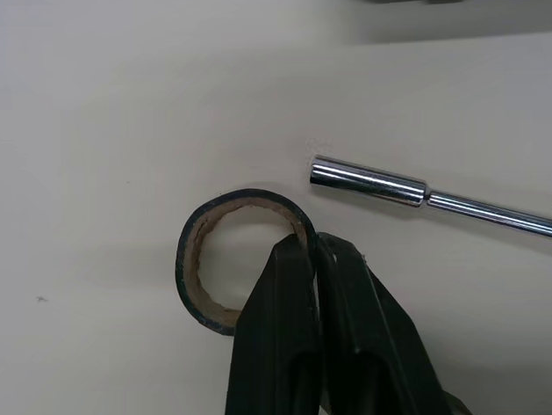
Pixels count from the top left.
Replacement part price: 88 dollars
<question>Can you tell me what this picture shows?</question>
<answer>Dark gripper fingers reach to the edge of a dark ring with a brown inner lining on a pale surface, with a shiny metal rod lying nearby.</answer>
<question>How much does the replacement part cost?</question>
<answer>88 dollars</answer>
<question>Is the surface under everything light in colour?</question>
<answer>Yes, the surface is a pale whitish colour.</answer>
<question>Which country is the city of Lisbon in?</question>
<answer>Portugal</answer>
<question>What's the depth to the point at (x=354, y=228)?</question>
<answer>About 9.9 centimetres</answer>
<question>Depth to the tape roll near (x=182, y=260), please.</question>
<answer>About 9.5 centimetres</answer>
